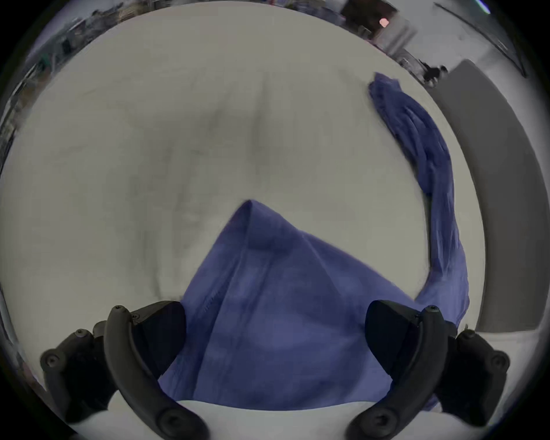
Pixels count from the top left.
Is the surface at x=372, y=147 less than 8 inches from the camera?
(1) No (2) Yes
2
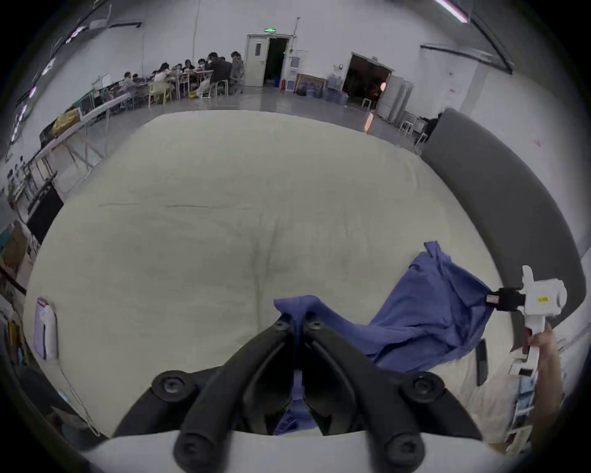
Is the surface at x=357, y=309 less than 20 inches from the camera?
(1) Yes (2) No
1
